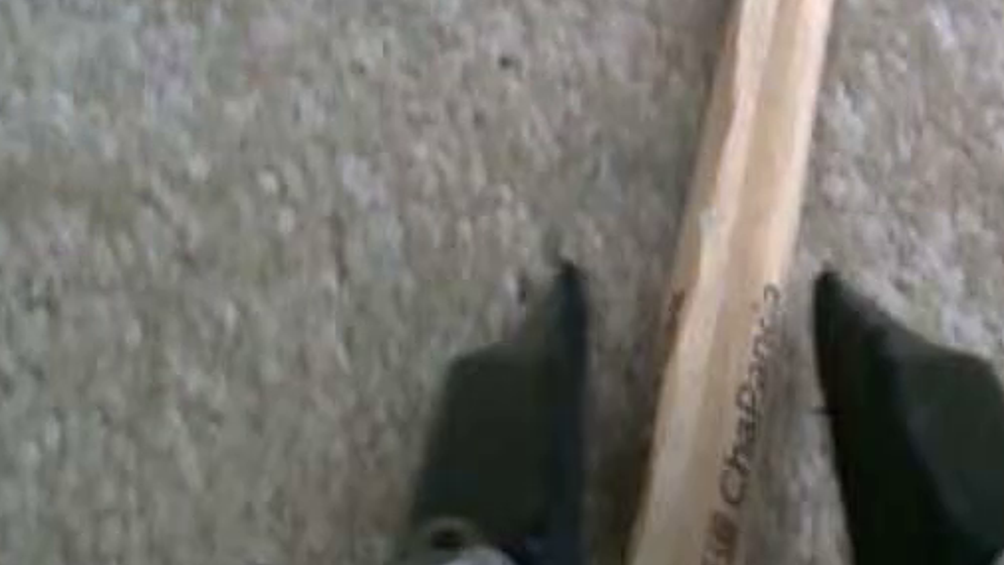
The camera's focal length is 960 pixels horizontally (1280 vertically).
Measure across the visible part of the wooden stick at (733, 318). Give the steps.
Actual span ≈ 1.5 cm
Edge pixels: (667, 306), (778, 327)
Span in the image = √((778 − 667)² + (327 − 306)²) = 113 px
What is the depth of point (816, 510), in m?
0.132
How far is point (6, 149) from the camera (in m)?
0.126
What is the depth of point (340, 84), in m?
0.141
